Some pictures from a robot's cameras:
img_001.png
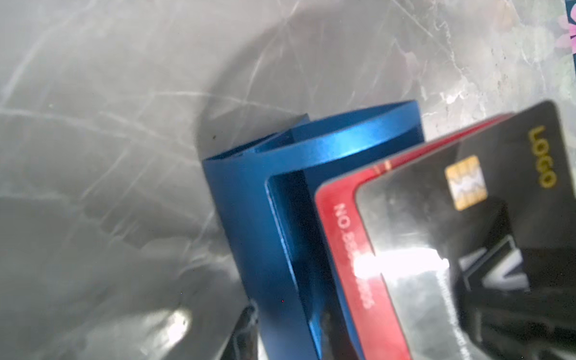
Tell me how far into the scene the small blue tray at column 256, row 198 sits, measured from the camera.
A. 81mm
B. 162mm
A. 81mm
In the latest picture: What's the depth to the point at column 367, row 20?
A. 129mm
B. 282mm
A. 129mm
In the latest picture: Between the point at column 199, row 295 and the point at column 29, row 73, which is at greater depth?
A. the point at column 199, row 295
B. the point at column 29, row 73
A. the point at column 199, row 295
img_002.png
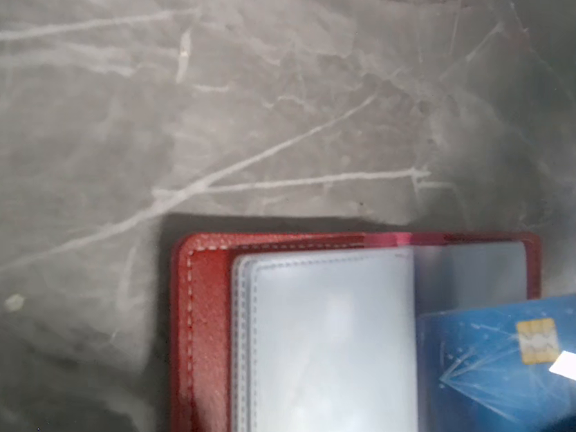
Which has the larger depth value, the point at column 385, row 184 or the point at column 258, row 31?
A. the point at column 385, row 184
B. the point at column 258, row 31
A. the point at column 385, row 184
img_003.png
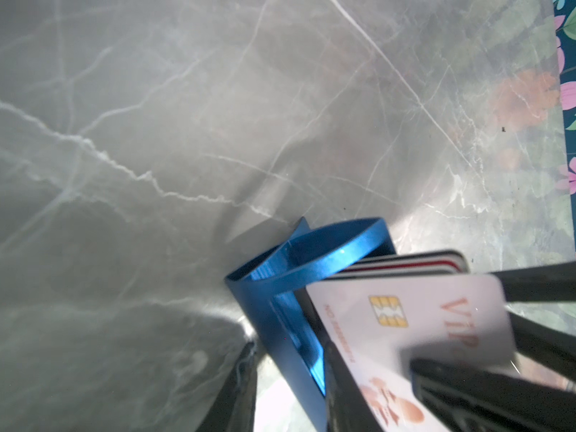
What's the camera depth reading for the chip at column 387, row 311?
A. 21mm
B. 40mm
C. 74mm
C. 74mm
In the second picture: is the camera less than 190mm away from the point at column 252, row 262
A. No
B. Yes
B. Yes
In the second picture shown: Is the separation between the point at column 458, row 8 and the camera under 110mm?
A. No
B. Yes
A. No
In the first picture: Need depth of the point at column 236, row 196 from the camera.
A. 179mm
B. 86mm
B. 86mm
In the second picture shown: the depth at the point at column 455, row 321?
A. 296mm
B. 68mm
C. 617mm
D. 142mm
D. 142mm
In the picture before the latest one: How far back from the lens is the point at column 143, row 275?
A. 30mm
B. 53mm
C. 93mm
C. 93mm
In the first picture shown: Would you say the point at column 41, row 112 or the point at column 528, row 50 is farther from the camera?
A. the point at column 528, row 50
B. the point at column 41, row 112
A. the point at column 528, row 50
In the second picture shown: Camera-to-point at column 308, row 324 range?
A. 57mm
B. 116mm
B. 116mm
